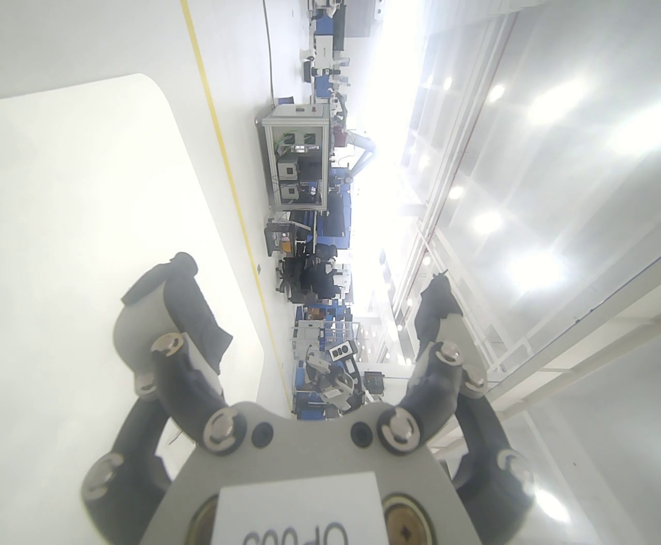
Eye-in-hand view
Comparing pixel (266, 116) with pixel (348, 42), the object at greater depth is pixel (348, 42).
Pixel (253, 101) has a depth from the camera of 2.8 m.
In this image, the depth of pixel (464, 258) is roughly 5.3 m.
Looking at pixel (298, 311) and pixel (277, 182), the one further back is pixel (298, 311).
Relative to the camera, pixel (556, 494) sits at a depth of 3.4 m.
